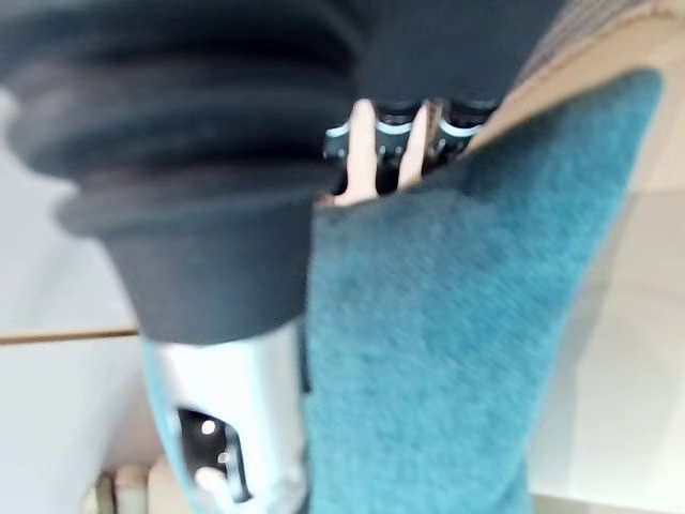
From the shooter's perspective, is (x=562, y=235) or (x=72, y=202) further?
(x=562, y=235)

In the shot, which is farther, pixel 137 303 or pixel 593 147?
pixel 593 147

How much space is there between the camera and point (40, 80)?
0.040 metres

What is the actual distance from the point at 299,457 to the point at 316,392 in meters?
0.071

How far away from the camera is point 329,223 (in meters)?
0.123

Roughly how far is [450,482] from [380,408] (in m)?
0.036

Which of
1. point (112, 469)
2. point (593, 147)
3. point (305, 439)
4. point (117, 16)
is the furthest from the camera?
point (112, 469)

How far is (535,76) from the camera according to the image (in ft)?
0.497

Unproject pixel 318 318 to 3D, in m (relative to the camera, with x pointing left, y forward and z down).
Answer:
(0.005, 0.124, 0.019)

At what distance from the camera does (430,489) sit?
4.80 inches

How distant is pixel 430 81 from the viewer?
0.239ft

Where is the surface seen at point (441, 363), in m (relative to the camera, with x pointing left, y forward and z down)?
(-0.037, 0.108, 0.032)

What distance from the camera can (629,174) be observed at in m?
0.095

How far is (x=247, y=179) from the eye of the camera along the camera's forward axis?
4.5 cm

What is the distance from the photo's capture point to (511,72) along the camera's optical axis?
0.069 metres

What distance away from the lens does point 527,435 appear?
0.360 feet

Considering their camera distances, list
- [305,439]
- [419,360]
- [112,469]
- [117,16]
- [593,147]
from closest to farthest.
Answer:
[117,16] < [305,439] < [593,147] < [419,360] < [112,469]

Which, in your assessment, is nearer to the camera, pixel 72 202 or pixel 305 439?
pixel 72 202

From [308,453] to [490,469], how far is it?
7.8 cm

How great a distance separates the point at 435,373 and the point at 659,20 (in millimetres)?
171

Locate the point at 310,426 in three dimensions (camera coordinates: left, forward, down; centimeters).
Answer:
(0.9, 14.0, 6.9)
